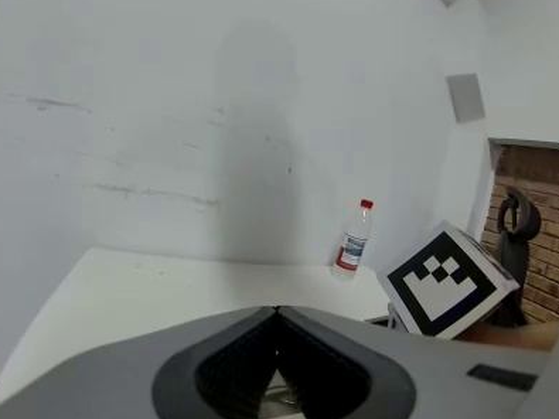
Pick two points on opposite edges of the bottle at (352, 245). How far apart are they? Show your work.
Real size ~ 23.0 cm
Edge pixels: (341, 278), (368, 200)
Size in the image = sqrt((368 - 341)**2 + (278 - 200)**2) = 83 px
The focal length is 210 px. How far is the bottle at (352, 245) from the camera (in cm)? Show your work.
Distance = focal length * real size / size in the image = 210 * 23.0 / 83 = 58.2 cm
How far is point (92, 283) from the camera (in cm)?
28.6
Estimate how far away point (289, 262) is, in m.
0.60
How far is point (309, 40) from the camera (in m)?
0.51
